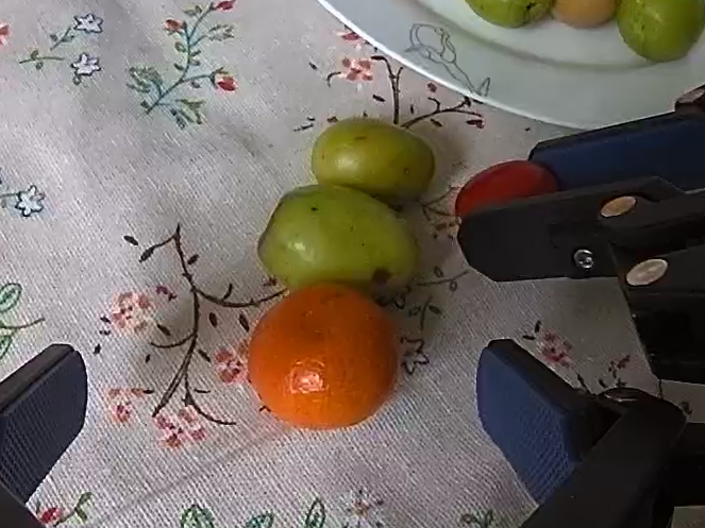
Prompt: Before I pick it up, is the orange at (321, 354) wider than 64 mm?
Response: No

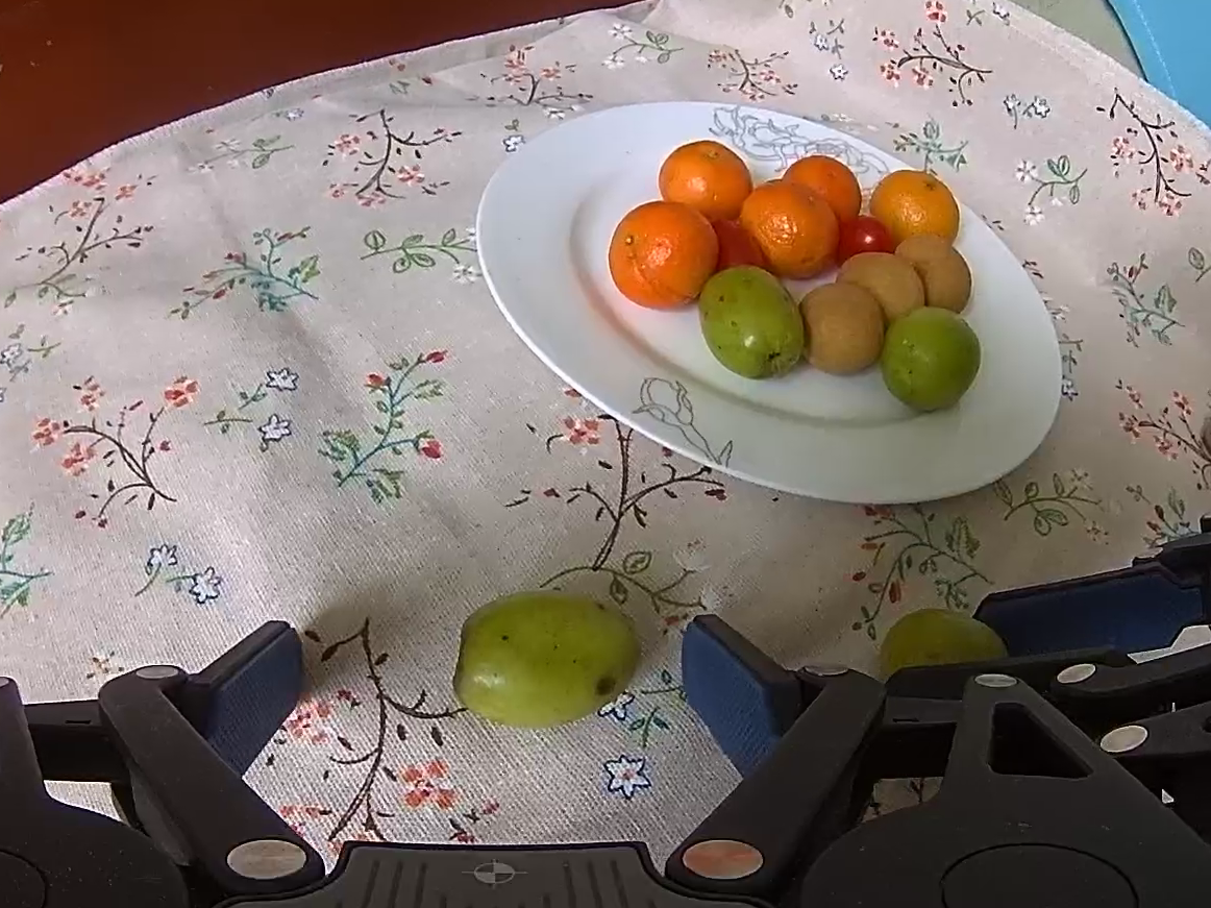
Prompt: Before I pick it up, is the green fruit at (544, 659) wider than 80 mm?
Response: No

